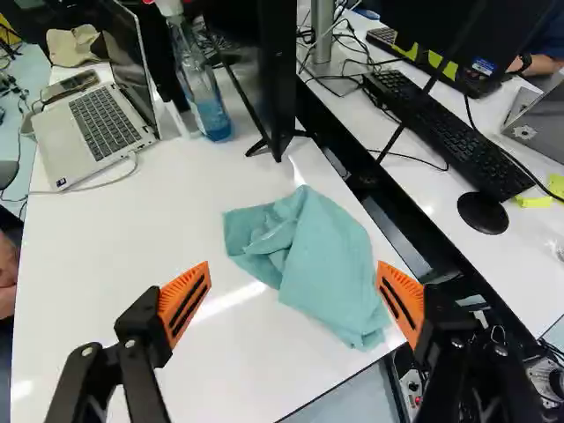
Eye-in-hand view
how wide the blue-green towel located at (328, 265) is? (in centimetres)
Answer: My estimate is 18.1 cm.
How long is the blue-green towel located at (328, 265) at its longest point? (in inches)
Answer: My estimate is 11.4 in.
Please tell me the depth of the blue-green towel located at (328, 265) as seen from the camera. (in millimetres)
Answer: About 325 mm from the camera.
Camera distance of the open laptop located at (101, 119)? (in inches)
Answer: Approximately 19.7 in.
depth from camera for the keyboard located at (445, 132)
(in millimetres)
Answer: I'd say 447 mm.
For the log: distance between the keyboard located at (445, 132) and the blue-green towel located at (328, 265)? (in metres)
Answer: Looks like 0.396 m.
